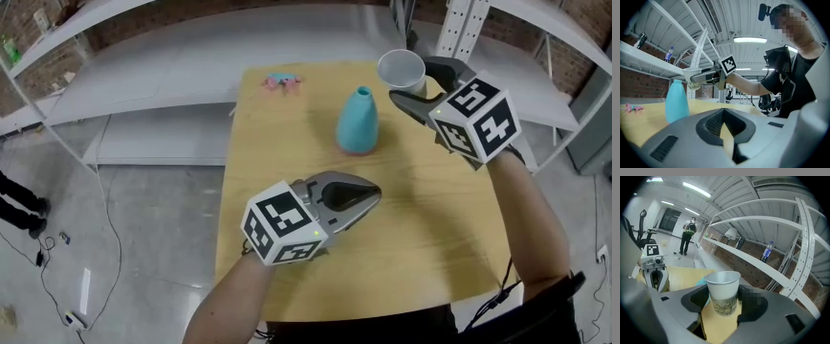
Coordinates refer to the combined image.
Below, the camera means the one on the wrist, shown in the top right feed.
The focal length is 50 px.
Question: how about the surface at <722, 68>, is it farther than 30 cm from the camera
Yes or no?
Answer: No.

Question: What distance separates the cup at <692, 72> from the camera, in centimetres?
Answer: The camera is 15.7 cm from the cup at <692, 72>.

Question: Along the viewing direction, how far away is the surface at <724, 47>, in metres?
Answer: 2.110 m or so.

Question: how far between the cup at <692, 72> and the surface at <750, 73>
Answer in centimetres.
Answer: ~506.8 cm

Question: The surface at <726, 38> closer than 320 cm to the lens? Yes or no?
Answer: Yes.

